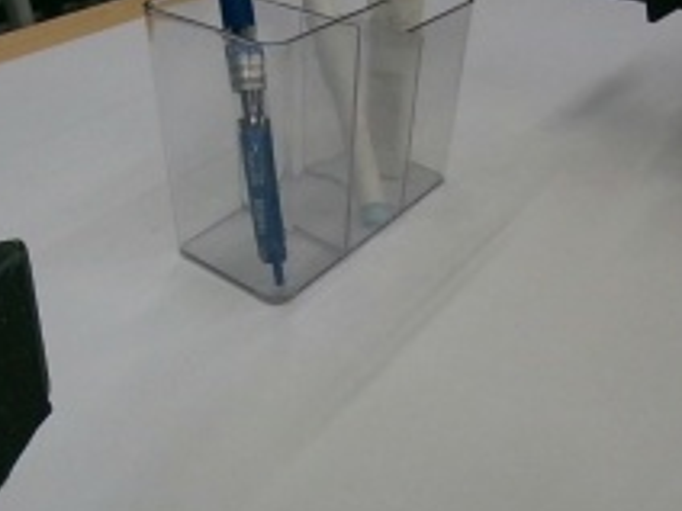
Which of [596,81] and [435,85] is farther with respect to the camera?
[596,81]

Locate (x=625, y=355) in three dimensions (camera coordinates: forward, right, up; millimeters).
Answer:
(254, 103, -36)

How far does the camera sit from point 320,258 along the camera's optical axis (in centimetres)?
27.8

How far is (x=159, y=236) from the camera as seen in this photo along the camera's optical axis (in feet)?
1.000

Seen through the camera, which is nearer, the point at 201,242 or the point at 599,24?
the point at 201,242

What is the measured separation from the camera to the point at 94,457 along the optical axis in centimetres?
21.0

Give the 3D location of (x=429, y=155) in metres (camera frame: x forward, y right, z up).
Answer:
(0.320, 0.040, 0.045)

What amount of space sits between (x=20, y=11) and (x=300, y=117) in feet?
5.878

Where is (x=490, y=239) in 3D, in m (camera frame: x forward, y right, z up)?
(0.309, 0.065, 0.007)

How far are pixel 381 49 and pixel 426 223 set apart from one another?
3.59 inches

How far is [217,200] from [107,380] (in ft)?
0.249

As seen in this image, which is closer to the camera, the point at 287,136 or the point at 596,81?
the point at 287,136

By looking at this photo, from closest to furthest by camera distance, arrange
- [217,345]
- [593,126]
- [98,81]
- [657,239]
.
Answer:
[217,345] → [657,239] → [593,126] → [98,81]

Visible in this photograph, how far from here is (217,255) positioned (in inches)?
10.87

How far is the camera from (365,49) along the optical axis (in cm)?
24.4

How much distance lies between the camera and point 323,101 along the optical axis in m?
0.236

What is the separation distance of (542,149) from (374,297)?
6.07 inches

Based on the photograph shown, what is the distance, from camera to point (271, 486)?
0.669 ft

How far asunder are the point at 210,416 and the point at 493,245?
147mm

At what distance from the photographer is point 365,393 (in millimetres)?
235

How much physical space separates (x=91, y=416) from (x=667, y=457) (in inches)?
7.26

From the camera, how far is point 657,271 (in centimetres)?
29.5

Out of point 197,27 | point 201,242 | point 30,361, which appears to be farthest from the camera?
point 201,242
